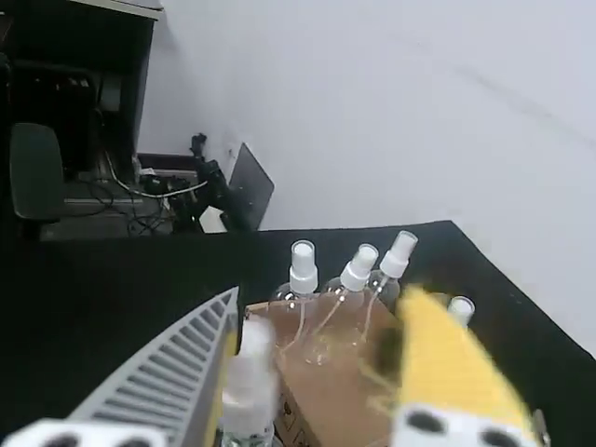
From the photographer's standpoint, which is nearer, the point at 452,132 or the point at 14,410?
the point at 14,410

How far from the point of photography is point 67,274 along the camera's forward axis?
43.0 cm

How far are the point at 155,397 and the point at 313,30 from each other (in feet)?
3.962

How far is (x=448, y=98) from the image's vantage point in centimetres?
78.8

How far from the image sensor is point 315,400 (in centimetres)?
39.6

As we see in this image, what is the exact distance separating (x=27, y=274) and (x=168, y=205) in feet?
4.710

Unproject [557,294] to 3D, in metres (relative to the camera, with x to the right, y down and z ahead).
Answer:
(0.395, 0.108, 0.640)

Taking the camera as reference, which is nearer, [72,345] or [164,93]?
[72,345]

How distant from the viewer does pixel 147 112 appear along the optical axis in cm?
183.0

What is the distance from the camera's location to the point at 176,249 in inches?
20.07

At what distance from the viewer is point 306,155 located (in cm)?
123.0

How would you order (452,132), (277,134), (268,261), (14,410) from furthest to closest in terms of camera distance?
(277,134) > (452,132) > (268,261) > (14,410)

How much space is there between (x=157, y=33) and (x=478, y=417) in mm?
1864

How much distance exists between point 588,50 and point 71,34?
164.5cm

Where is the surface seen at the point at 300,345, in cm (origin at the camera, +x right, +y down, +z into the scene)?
(0.4, 12.7, 43.8)

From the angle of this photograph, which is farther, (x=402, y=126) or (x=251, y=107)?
(x=251, y=107)

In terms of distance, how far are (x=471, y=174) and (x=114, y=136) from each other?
1667mm

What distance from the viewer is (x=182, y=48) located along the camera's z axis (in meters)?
1.709

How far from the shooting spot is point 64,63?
1617mm

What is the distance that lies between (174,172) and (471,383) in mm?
1948

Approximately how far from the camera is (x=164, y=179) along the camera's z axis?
1.860 m

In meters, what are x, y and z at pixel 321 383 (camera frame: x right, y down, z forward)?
(0.025, 0.157, 0.416)

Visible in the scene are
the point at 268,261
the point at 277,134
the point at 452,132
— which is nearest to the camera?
the point at 268,261
